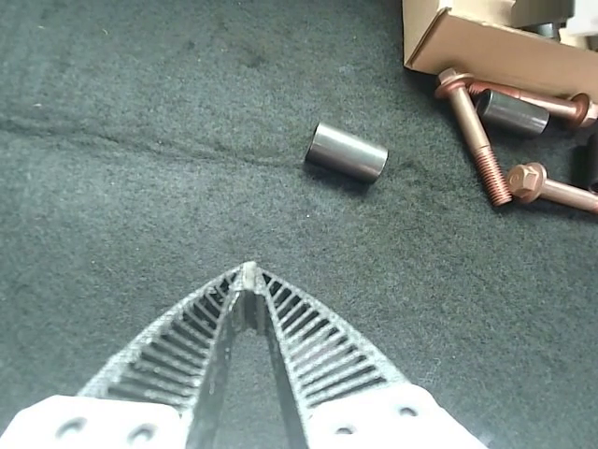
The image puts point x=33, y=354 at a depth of 14.2 cm.
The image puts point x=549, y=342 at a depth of 18.2 cm.
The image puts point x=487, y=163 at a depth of 20.5 cm.
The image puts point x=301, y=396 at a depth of 8.1 cm.
